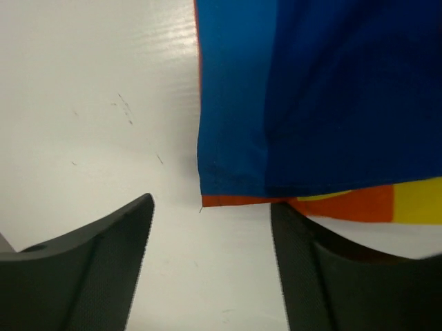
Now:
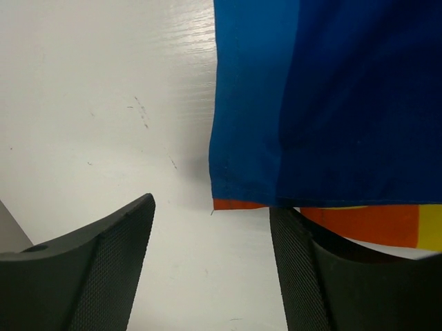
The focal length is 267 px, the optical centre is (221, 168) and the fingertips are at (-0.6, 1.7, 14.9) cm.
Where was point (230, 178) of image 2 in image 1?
[219, 172]
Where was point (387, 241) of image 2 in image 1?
[365, 218]
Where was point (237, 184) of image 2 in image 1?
[226, 178]
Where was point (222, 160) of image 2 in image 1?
[211, 155]
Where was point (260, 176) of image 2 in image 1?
[248, 169]
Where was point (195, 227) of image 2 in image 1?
[184, 224]
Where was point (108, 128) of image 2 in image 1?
[92, 127]
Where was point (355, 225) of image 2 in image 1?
[334, 206]
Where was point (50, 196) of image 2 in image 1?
[33, 198]
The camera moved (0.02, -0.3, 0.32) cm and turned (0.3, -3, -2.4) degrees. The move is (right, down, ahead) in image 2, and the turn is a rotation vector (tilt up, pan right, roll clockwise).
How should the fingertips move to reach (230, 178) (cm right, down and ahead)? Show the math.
Same point in image 1: (219, 172)
Lens distortion: small
With the camera's turn undone = (219, 172) rotated by (-0.3, 3, 2.4) degrees = (233, 174)
Disparity in y = 174 - 178 = -4 px, too small to triangulate
Estimated depth ≈ 14.7 cm
Right of the camera = (x - centre x) × depth / focal length = (230 - 221) × 14.7 / 267 = 0.5 cm
Down from the camera = (y - centre y) × depth / focal length = (178 - 168) × 14.7 / 267 = 0.6 cm
From the fingertips = (right, down, depth) - fingertips = (0.5, 0.6, 14.7) - (-0.6, 1.7, 14.9) = (1.1, -1.1, -0.2) cm
Would the fingertips close on that exact spot? maybe
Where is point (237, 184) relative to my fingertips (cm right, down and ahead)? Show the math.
Same point in image 1: (226, 178)
Lens distortion: small
With the camera's turn undone = (226, 178) rotated by (-0.3, 3, 2.4) degrees = (240, 180)
Disparity in y = 180 - 184 = -4 px, too small to triangulate
Estimated depth ≈ 14.7 cm
Right of the camera = (x - centre x) × depth / focal length = (237 - 221) × 14.7 / 267 = 0.9 cm
Down from the camera = (y - centre y) × depth / focal length = (184 - 168) × 14.7 / 267 = 0.9 cm
From the fingertips = (right, down, depth) - fingertips = (0.9, 0.9, 14.7) - (-0.6, 1.7, 14.9) = (1.5, -0.8, -0.2) cm
Would the fingertips close on that exact spot? yes
